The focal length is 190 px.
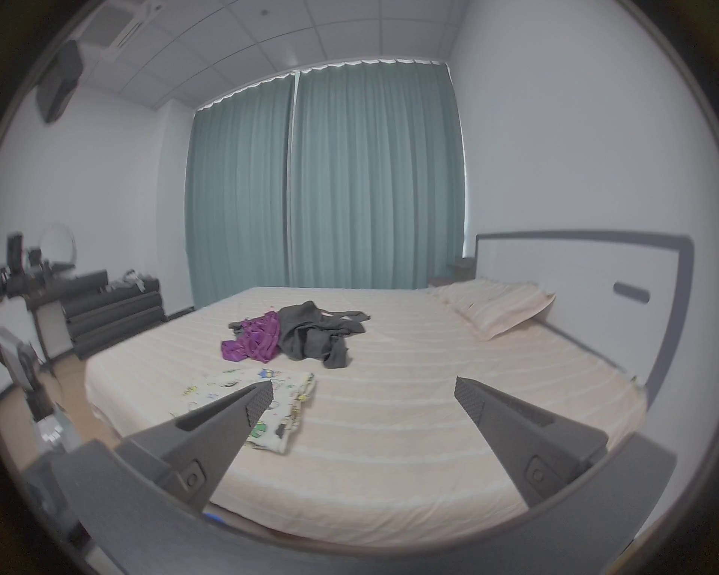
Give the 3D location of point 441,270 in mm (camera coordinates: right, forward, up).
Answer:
(816, 1837, 169)

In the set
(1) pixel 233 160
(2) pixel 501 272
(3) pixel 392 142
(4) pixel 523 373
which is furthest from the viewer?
(1) pixel 233 160

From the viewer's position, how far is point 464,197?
1632mm

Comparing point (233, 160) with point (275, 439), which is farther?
point (233, 160)

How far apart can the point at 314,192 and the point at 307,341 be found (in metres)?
1.604

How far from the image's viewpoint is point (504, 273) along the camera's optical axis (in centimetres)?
104.5

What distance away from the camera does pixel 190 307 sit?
2.088m

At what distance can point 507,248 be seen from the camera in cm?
102.3

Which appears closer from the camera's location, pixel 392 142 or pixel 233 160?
pixel 392 142

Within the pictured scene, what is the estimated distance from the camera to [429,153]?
1571 mm

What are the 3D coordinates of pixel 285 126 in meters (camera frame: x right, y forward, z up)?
(-0.773, 1.607, 1.700)

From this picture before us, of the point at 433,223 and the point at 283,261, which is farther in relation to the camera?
the point at 283,261

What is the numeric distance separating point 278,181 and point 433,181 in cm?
153.8

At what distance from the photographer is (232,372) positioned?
0.443 metres

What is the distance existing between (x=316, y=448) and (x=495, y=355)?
0.610 meters

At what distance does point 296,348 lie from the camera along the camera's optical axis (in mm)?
584

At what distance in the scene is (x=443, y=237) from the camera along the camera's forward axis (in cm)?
175.9

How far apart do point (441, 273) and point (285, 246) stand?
159.8 cm

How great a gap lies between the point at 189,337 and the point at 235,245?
5.195 feet

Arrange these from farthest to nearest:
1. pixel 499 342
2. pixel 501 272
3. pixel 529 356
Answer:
pixel 501 272
pixel 499 342
pixel 529 356

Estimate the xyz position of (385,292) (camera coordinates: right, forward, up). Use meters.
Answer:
(0.198, 1.432, -0.037)

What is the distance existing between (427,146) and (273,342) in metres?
2.042

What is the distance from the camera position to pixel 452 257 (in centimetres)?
180.5
